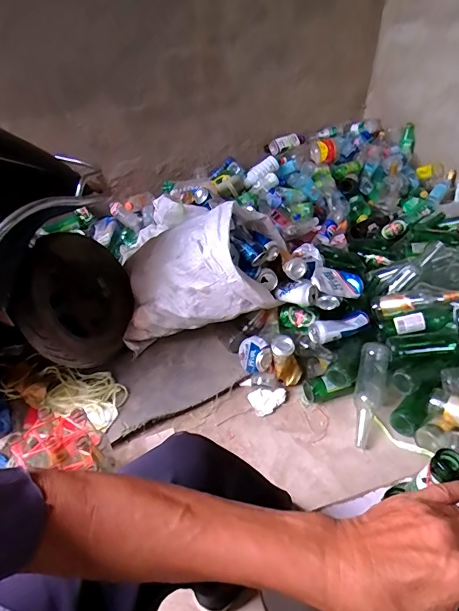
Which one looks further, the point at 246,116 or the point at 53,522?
the point at 246,116

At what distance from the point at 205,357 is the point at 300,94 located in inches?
51.96

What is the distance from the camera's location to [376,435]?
0.972 m

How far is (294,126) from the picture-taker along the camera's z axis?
1.868 metres

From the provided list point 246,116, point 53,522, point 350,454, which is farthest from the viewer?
point 246,116

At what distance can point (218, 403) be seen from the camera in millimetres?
1075

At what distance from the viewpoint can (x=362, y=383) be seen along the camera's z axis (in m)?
1.044

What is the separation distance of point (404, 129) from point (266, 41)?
731mm

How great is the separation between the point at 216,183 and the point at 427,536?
1492 mm

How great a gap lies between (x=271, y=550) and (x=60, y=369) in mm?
972

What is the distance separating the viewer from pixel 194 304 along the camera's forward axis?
1058mm

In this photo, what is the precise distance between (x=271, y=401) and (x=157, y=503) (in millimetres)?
782

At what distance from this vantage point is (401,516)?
0.291 metres

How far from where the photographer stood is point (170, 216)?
1.270m

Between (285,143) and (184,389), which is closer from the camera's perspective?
(184,389)

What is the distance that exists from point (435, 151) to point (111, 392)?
1.718m

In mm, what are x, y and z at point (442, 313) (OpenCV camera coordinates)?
(560, 20, 1052)

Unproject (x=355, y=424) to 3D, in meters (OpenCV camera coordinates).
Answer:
(0.315, 0.296, 0.998)

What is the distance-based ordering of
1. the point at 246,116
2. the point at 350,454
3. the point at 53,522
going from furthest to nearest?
the point at 246,116, the point at 350,454, the point at 53,522

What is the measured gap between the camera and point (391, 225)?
1.581m

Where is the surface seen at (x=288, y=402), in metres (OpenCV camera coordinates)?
(0.158, 0.259, 1.065)

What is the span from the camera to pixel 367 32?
1788mm
